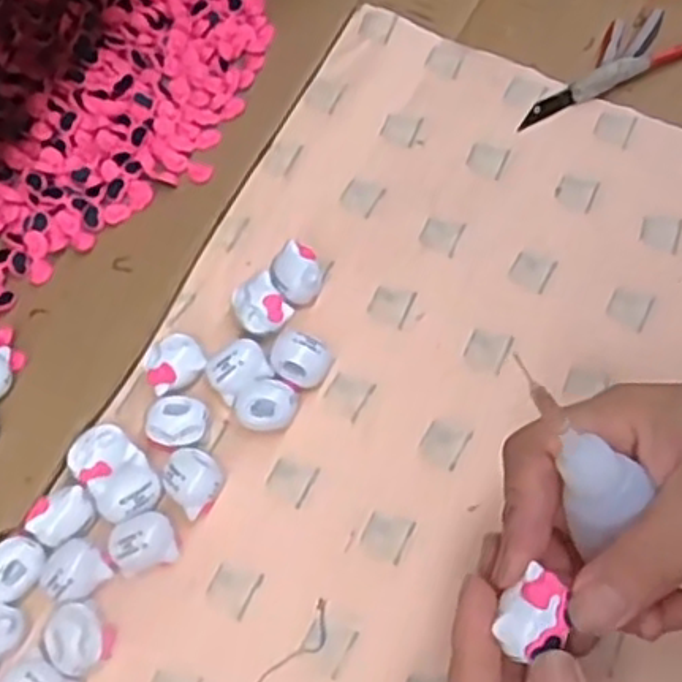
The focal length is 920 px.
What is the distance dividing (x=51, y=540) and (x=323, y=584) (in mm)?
106

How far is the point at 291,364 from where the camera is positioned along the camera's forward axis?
0.379m

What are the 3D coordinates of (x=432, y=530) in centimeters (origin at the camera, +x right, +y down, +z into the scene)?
(3.7, 7.5, 36.3)

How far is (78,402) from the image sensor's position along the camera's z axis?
0.386 m

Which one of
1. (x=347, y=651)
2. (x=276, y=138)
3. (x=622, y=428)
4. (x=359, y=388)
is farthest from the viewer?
(x=276, y=138)

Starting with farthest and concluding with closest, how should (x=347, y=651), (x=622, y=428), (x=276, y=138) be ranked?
1. (x=276, y=138)
2. (x=347, y=651)
3. (x=622, y=428)

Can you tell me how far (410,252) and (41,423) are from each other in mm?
172

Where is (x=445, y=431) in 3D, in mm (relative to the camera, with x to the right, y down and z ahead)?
(44, 37, 379)

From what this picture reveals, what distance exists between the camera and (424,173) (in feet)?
1.405

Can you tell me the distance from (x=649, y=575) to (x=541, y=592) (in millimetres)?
31

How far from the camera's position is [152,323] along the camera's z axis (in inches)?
15.61

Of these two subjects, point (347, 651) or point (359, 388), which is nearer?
point (347, 651)

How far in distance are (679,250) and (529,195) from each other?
0.235 feet

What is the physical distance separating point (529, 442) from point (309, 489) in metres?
0.120

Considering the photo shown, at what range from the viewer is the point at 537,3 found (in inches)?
18.29

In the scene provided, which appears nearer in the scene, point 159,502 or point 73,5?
point 159,502

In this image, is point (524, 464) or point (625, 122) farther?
point (625, 122)

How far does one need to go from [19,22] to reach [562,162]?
268 mm

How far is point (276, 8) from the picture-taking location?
0.452m

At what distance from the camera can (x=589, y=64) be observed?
1.455 ft

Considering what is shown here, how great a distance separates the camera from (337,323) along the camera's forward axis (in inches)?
15.83

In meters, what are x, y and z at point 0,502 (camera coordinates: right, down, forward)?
(-0.132, 0.063, 0.370)

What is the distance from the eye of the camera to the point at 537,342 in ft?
1.277
